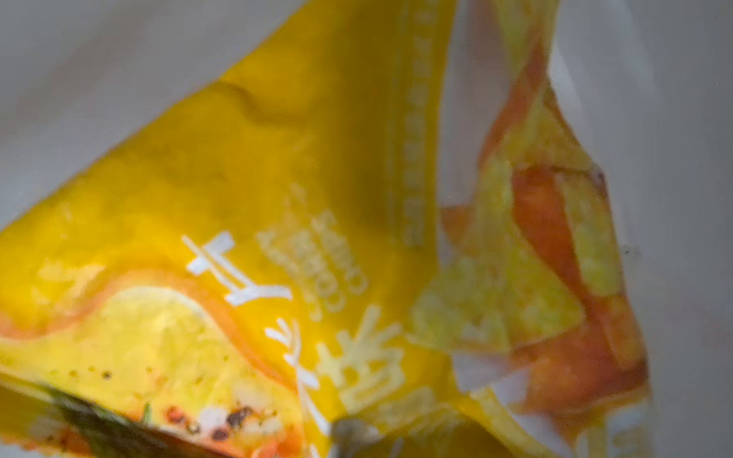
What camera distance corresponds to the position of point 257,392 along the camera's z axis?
0.084m

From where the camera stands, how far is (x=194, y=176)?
69 mm

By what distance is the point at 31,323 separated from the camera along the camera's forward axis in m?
0.070

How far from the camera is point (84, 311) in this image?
72mm

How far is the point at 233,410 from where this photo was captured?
8.5 centimetres

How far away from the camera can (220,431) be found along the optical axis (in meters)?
0.085

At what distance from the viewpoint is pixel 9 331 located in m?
0.069

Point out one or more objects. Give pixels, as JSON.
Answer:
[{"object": "yellow snack packet", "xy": [225, 233]}]
